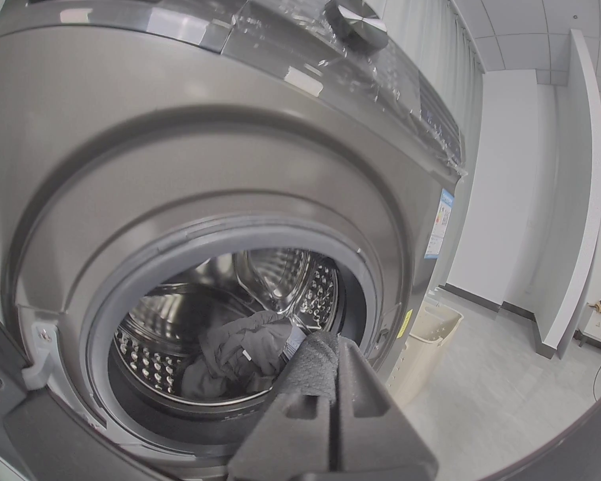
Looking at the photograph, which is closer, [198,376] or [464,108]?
[198,376]

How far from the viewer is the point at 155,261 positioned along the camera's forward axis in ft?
0.375

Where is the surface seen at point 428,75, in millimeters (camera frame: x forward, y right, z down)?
(923, 803, -1082)

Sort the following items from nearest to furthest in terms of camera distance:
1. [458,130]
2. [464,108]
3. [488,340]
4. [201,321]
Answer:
[458,130], [201,321], [488,340], [464,108]

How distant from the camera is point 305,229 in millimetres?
162

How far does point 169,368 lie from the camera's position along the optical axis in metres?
0.382

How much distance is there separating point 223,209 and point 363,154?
0.403 feet

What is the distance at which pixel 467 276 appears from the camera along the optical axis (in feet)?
5.915

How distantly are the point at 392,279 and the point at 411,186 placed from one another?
12.8cm

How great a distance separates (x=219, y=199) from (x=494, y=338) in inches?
75.95

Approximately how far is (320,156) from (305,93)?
4.8cm

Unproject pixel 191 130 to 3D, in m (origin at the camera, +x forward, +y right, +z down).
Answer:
(0.105, -0.066, -0.063)

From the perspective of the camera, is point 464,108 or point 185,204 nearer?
point 185,204

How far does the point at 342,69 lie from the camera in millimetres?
123

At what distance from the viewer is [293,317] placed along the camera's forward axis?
55.3 centimetres

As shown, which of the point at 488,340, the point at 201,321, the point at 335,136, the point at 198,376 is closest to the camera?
the point at 335,136

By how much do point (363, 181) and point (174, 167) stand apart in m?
0.151

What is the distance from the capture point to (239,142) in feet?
0.400

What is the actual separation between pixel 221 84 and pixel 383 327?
345mm

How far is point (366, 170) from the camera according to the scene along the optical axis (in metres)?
0.174

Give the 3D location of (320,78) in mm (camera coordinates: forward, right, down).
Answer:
(120, 11, -115)

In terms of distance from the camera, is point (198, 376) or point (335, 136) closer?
point (335, 136)

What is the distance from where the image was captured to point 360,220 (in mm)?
196
